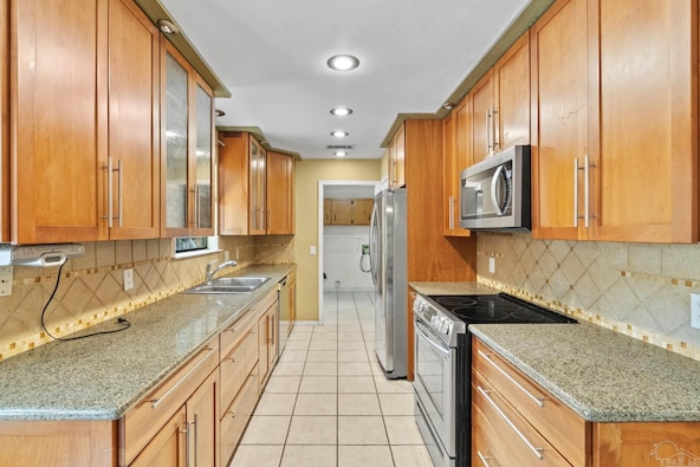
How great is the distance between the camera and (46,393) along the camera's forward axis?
0.97 m

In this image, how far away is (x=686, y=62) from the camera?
1004 mm

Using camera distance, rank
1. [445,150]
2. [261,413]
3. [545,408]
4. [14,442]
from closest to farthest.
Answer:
1. [14,442]
2. [545,408]
3. [261,413]
4. [445,150]

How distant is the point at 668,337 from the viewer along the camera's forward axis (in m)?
1.37

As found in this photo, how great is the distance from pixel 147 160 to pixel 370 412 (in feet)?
7.34

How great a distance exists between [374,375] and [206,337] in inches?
82.6

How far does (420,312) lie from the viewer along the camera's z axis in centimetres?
234

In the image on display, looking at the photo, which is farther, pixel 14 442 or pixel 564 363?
pixel 564 363

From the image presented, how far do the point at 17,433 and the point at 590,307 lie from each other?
7.38ft

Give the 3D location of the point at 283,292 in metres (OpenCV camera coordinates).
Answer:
(-0.77, 0.67, 4.00)

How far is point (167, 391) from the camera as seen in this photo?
120 cm

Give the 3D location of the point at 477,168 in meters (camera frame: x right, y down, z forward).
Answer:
(0.81, -0.42, 2.26)

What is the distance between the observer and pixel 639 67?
115 centimetres

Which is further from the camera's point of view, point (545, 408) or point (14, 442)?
point (545, 408)

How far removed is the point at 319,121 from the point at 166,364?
2.54 metres

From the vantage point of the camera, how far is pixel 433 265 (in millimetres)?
3179

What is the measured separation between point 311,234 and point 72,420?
4.04 metres

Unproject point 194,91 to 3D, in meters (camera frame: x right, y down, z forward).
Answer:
(-0.96, -0.87, 2.12)

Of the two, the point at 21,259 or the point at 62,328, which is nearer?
the point at 21,259

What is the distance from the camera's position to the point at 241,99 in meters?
2.69

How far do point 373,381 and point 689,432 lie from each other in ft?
7.90

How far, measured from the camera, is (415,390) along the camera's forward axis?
2472 mm

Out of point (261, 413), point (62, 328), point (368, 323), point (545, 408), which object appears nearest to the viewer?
point (545, 408)
